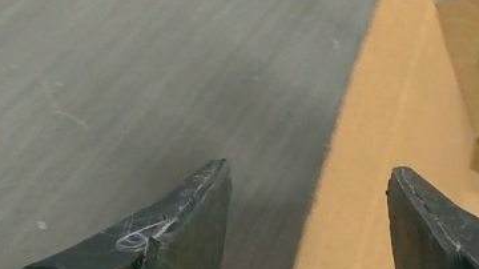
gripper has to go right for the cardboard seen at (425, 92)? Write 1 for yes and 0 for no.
1
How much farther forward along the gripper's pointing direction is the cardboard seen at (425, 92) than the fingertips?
11.0 cm.
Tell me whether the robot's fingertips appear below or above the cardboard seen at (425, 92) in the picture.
Below.
